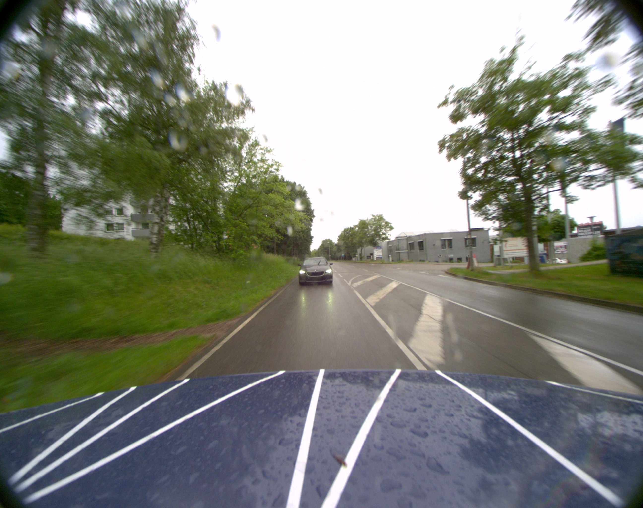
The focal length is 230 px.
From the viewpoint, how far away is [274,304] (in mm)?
8074

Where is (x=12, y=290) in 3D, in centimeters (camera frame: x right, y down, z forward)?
(-614, 66, 447)

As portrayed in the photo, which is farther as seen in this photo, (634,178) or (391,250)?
(391,250)

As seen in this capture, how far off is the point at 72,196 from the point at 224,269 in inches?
325

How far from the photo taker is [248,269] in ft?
56.9

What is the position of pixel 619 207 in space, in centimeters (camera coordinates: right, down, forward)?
(1771, -291, 1348)

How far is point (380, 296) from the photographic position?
328 inches

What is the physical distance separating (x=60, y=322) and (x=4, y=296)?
1.03 m

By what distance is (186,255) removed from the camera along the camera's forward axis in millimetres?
12599

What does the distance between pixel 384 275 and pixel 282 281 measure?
7.12 meters

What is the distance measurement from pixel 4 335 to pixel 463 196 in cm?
1656

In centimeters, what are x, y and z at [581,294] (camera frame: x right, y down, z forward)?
(757, 111, 659)

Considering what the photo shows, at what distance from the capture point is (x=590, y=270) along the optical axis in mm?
11843

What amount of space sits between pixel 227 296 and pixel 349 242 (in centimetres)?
5068

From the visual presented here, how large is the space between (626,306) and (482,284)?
474cm

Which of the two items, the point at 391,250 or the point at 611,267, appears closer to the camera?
the point at 611,267

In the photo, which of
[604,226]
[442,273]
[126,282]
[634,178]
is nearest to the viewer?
[126,282]

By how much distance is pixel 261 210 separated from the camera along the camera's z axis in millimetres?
21551

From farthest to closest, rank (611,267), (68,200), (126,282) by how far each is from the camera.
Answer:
(611,267) > (126,282) > (68,200)

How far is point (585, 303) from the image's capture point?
20.4 ft

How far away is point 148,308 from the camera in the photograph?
6.46 metres

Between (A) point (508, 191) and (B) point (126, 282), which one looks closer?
(B) point (126, 282)

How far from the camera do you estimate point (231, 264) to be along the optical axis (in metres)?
14.6
